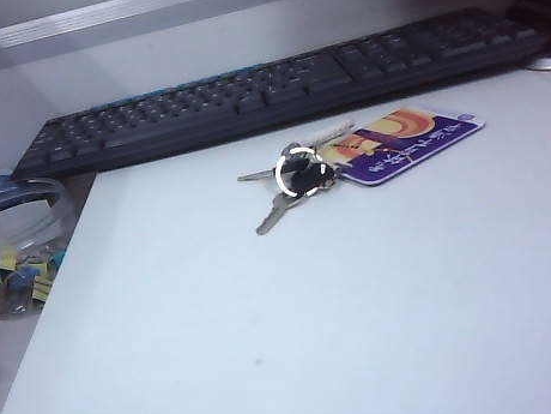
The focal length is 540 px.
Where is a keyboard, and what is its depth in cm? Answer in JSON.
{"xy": [264, 91], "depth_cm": 45.8}
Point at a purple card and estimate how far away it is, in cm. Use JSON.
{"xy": [407, 144], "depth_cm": 36.5}
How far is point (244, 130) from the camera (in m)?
0.440
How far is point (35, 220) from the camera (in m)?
0.391
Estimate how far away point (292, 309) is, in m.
0.262
